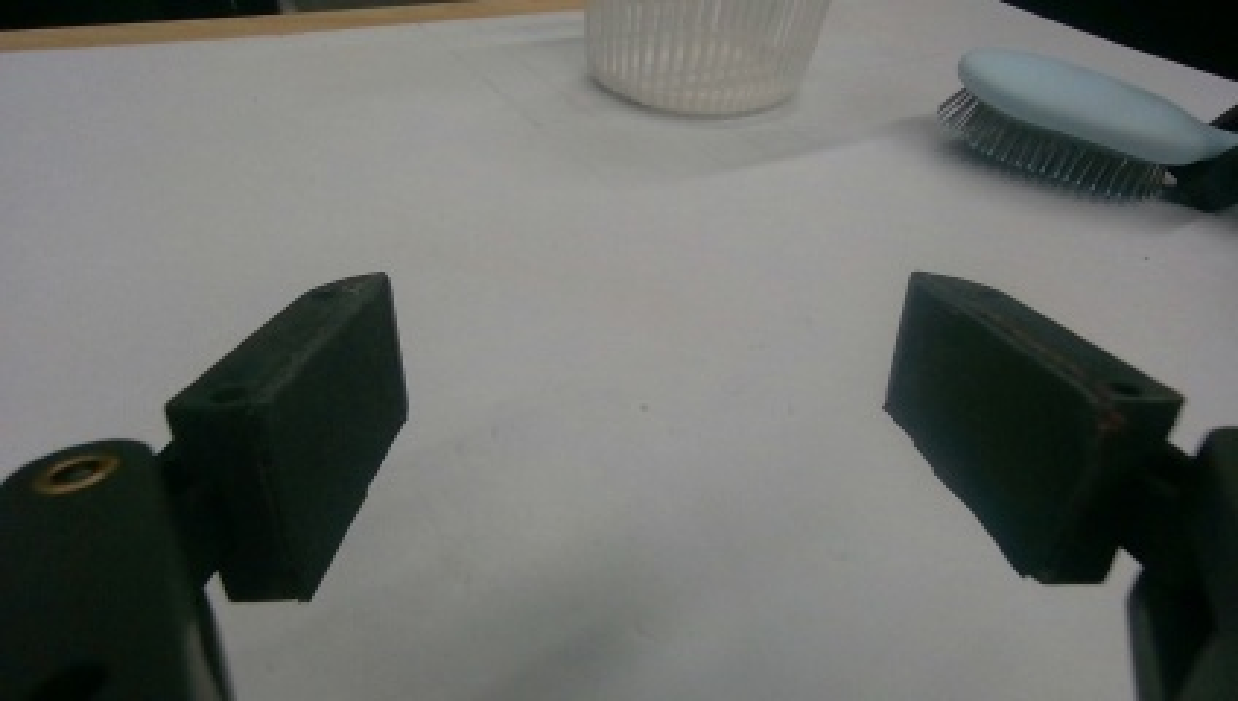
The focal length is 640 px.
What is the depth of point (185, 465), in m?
0.068
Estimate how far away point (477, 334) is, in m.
0.193
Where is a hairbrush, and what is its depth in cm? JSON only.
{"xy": [1081, 118], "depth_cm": 29.9}
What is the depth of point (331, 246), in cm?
21.7
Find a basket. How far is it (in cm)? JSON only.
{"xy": [708, 51], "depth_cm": 30.1}
